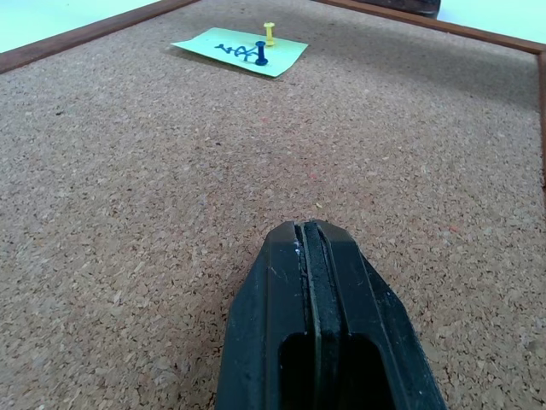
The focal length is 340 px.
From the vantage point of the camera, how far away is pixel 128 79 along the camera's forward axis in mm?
177

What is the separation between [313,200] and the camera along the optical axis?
0.409 feet

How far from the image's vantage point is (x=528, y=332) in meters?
0.09

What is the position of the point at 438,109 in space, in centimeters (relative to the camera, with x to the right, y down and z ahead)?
(8.8, -5.1, 17.7)

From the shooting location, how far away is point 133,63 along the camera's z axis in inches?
7.50

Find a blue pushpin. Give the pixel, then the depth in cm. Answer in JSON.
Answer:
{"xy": [261, 52], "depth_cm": 19.7}

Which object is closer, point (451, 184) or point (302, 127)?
point (451, 184)

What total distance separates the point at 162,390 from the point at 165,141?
0.10m

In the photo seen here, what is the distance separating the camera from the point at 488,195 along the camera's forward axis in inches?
5.23

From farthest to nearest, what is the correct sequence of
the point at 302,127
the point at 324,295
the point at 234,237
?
the point at 302,127 > the point at 234,237 > the point at 324,295

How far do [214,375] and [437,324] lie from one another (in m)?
0.06

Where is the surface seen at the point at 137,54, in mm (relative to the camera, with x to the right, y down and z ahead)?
(-80, -90, 199)

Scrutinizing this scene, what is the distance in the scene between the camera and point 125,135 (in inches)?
5.68

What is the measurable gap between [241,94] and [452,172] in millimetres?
107

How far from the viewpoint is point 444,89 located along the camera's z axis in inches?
7.62

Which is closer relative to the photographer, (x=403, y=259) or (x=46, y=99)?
(x=403, y=259)

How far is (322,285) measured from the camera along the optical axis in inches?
2.69

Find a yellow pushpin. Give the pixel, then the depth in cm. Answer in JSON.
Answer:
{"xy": [270, 33], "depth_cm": 21.5}

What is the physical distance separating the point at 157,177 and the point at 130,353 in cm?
6.5
